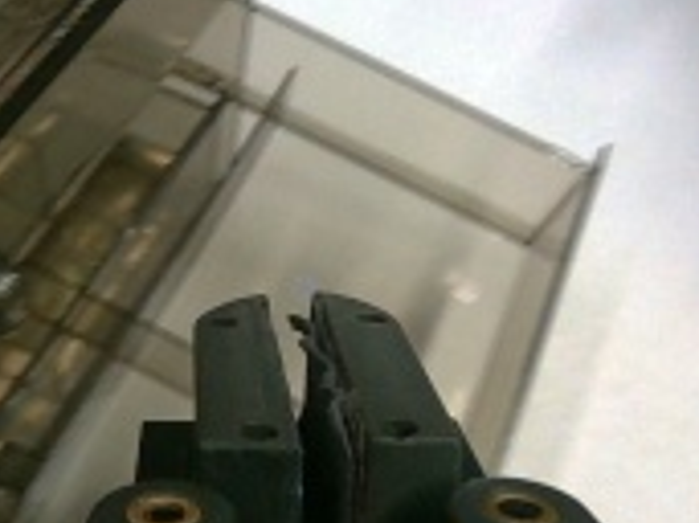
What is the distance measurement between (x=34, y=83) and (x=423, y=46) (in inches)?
7.54

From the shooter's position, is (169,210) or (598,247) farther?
(598,247)

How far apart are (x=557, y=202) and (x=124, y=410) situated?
0.105 meters

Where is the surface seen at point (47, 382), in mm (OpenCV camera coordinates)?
(-62, 25, 175)

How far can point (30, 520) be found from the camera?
0.179 metres

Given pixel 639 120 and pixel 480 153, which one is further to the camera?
pixel 639 120

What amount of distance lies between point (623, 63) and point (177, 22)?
185 millimetres

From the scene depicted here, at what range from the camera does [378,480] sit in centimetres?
7.8

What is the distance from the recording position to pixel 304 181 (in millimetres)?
250

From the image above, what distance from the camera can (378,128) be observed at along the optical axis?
19.9 cm

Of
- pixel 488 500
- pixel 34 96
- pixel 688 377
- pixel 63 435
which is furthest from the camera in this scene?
pixel 688 377

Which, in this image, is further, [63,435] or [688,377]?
[688,377]

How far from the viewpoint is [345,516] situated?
79mm

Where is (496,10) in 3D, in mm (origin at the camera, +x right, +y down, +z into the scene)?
(46, -81, 308)

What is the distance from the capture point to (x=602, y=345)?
0.239 meters

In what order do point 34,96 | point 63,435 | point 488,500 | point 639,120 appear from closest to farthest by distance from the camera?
point 488,500 < point 34,96 < point 63,435 < point 639,120

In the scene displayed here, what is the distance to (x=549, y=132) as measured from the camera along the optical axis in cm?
28.0

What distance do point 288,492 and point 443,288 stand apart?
0.537ft

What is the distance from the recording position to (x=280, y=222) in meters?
0.240

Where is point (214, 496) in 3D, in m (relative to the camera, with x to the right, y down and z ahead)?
(-0.011, 0.020, 0.072)

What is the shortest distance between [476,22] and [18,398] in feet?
0.657

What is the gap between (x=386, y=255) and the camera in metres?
0.241
